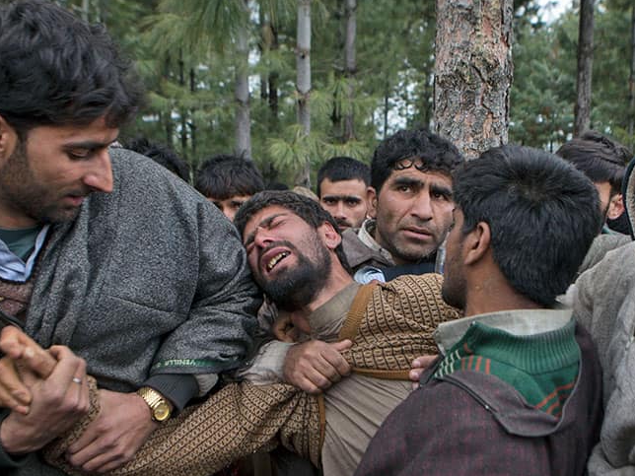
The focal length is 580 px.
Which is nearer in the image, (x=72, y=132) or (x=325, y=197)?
(x=72, y=132)

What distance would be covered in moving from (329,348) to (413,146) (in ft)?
4.61

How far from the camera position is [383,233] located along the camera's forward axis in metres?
2.89

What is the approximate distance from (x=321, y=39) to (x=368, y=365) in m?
14.1

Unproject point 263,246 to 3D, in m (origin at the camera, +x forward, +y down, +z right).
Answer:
(2.18, 0.03, -0.20)

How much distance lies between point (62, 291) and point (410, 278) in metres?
1.13

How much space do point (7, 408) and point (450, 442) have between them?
1131mm

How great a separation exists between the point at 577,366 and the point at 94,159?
4.46 ft

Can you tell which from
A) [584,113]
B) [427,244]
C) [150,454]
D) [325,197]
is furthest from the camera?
[584,113]

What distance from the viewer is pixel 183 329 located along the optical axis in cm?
179

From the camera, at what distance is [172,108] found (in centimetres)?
1273

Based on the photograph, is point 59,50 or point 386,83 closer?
point 59,50

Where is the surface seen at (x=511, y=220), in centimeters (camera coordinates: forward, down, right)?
(142, -4, 48)

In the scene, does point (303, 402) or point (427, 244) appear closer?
point (303, 402)

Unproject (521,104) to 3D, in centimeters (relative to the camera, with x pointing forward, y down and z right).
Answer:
(2267, -527, 807)

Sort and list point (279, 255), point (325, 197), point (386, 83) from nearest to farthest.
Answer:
point (279, 255)
point (325, 197)
point (386, 83)

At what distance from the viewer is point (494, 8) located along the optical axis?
2932 mm

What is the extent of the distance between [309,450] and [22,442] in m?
0.86

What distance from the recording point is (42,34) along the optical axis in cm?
151

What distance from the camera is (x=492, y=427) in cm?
118

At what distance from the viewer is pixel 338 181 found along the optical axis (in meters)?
4.38

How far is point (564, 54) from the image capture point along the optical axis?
23.5m

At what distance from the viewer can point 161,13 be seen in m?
9.40
